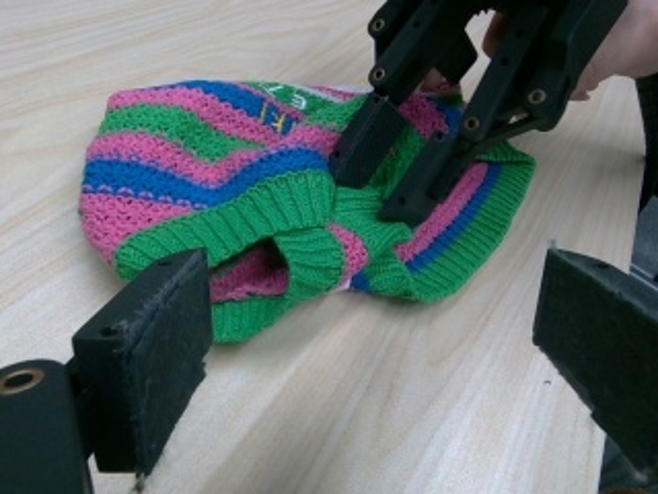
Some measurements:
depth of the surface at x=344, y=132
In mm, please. 188 millimetres
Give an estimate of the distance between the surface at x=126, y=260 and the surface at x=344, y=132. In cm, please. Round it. 10 centimetres
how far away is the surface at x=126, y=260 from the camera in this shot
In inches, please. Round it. 5 inches
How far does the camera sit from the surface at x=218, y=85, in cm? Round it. 19 centimetres
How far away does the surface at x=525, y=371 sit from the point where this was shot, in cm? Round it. 17 centimetres
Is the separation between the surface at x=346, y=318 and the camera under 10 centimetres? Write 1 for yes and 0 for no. 0
